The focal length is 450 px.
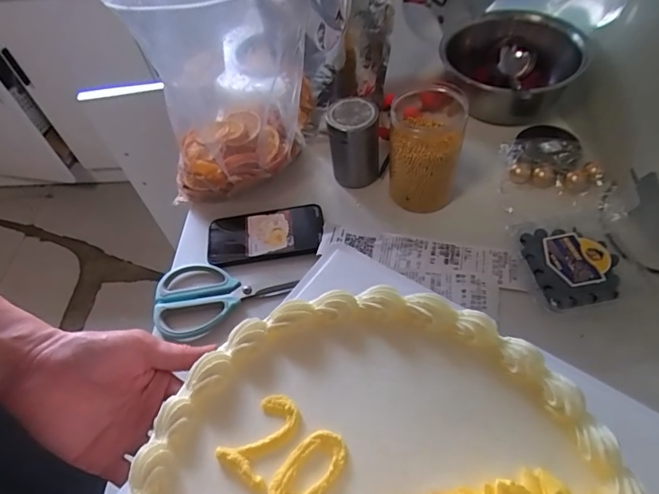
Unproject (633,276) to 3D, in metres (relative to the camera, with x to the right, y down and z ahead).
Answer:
(0.326, 0.032, 0.480)

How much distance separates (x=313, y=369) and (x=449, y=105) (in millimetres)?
525

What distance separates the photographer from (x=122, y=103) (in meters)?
0.910

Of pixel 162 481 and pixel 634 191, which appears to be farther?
pixel 634 191

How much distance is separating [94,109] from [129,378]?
819 millimetres

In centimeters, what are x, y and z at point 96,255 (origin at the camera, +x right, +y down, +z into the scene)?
(-85.0, 3.0, 162.9)

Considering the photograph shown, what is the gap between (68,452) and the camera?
0.325 meters

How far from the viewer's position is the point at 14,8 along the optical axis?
47.64 inches

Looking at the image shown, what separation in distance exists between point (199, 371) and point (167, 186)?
90.6 centimetres

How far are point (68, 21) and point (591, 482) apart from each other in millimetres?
1459

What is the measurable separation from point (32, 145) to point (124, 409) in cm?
156.9

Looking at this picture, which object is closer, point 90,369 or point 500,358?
point 500,358

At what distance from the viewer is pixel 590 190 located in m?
0.540

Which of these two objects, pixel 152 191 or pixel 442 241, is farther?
pixel 152 191

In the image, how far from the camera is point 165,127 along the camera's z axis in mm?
899

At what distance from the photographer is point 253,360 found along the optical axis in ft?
0.743

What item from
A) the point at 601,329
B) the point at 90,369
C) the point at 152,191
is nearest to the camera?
the point at 90,369

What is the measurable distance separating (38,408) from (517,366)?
320mm

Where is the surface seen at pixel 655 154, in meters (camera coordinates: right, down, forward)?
(0.626, -0.178, 0.857)

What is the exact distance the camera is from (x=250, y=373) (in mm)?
223

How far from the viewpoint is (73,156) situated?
1.685 metres

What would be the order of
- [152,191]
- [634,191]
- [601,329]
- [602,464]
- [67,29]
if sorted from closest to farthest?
[602,464] → [601,329] → [634,191] → [152,191] → [67,29]

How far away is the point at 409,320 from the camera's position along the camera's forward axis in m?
0.230
